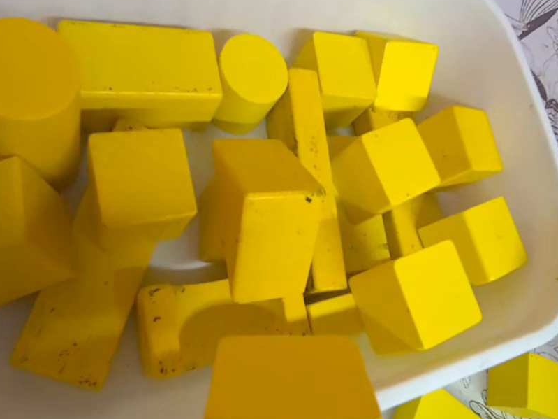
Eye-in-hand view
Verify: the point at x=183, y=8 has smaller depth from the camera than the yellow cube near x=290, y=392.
no
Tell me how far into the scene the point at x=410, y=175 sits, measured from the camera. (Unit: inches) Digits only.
7.5
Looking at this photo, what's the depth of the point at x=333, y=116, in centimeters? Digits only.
22.5
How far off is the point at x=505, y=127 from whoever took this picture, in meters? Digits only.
0.220
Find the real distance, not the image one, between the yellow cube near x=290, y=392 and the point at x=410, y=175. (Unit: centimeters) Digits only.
12.9
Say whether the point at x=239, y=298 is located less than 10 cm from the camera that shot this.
no
